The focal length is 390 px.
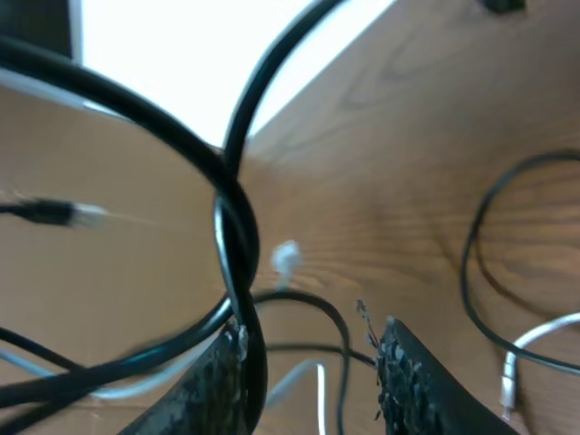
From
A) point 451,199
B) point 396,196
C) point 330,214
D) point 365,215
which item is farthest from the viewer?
point 330,214

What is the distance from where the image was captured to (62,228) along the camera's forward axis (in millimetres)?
819

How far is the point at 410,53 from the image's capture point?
0.417m

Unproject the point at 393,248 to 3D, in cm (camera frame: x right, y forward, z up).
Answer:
(10.0, 37.2, -3.0)

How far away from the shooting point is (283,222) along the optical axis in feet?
2.048

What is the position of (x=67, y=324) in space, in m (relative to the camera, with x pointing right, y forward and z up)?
(-0.437, 0.792, -0.211)

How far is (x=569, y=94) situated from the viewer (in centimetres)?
24.6

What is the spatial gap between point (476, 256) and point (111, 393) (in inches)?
31.12

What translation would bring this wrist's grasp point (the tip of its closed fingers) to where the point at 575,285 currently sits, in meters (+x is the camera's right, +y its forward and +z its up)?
(0.161, 0.123, -0.005)

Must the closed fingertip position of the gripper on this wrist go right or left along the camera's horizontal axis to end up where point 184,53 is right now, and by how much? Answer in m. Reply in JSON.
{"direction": "left", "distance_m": 0.179}

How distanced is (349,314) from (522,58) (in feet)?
0.918

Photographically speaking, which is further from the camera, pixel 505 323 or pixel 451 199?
pixel 451 199

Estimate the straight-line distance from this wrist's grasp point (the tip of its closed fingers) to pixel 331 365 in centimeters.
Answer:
34.7

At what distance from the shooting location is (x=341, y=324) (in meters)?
0.420

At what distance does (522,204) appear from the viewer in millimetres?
259

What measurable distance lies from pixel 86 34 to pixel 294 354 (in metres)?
0.610

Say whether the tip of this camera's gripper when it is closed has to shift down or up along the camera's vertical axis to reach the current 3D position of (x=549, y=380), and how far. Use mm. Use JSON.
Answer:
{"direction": "down", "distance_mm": 61}

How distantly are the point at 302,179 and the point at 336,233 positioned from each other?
151mm

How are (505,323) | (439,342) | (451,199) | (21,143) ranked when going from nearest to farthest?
1. (505,323)
2. (439,342)
3. (451,199)
4. (21,143)

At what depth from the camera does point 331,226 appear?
484mm

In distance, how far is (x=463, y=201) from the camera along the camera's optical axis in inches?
12.05

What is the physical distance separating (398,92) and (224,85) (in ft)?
1.310

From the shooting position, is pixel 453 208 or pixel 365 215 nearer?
pixel 453 208

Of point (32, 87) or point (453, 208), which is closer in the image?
point (453, 208)

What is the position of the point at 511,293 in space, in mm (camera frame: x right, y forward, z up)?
(148, 252, -50)

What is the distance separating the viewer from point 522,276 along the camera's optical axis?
0.248m

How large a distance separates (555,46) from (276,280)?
1.472ft
